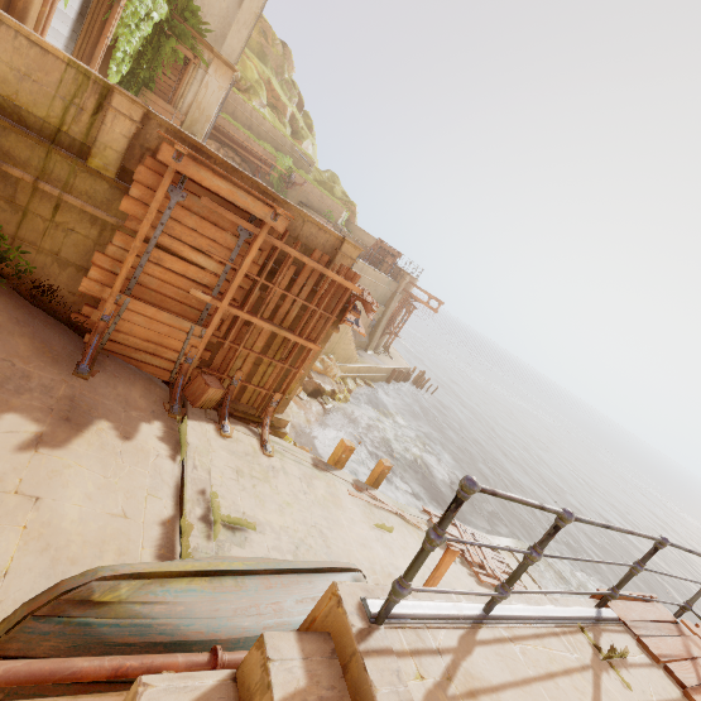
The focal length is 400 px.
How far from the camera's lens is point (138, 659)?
3.44 meters

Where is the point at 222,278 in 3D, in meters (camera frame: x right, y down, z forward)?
(-2.89, -1.63, 9.36)

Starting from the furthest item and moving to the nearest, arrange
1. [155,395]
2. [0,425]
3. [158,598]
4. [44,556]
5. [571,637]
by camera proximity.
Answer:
[155,395]
[0,425]
[44,556]
[158,598]
[571,637]

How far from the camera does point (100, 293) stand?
867cm

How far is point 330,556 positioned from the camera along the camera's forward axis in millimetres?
8574

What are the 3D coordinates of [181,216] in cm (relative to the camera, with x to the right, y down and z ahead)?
(-348, -275, 856)

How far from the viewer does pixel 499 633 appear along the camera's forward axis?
277 cm

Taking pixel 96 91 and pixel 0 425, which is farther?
pixel 96 91

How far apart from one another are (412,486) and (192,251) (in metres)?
16.4

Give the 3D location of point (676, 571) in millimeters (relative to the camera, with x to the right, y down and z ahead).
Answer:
(31149, 21144, 36960)

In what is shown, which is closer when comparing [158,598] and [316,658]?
[316,658]

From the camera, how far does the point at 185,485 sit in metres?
7.21

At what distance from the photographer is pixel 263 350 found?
1067 cm

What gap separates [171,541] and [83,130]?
24.2ft

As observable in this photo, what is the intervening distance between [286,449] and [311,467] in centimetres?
92

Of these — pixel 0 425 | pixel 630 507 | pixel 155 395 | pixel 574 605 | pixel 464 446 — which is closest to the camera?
pixel 574 605

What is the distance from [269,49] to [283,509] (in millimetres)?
38730

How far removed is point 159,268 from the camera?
29.0ft

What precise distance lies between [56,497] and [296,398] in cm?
1452

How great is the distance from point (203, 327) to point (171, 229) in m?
2.20

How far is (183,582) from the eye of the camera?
4.43m

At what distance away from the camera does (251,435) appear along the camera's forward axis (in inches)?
411

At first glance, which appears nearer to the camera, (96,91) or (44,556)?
(44,556)
